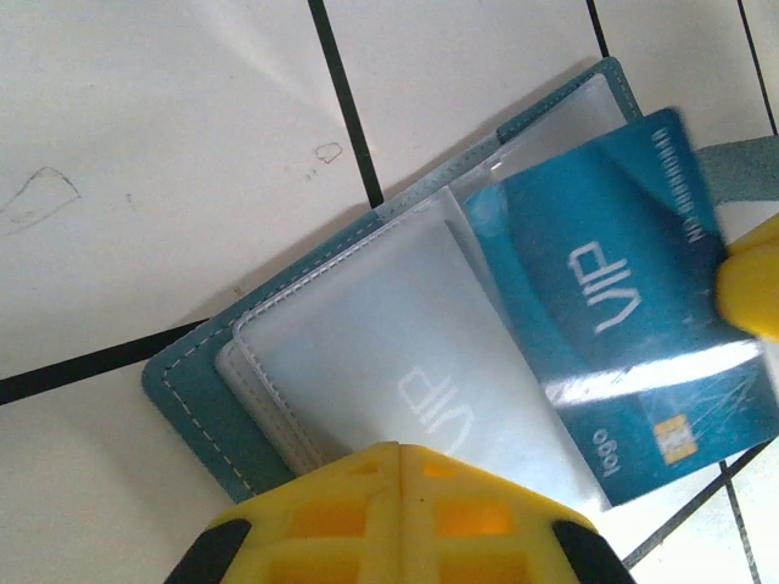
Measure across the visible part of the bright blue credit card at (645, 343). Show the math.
True size ≈ 8.5 cm
Opposite edges: (564, 153), (699, 470)
Apparent size = sqrt((699 - 564)^2 + (470 - 153)^2) = 345 px
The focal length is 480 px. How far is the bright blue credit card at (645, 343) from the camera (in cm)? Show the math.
Depth = focal length * true size / apparent size = 480 * 8.5 / 345 = 11.8 cm
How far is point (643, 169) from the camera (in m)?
0.11
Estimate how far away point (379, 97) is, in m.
0.12
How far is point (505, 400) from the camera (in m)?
0.11
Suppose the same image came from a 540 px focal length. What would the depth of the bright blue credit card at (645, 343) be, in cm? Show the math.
Depth = focal length * true size / apparent size = 540 * 8.5 / 345 = 13.3 cm
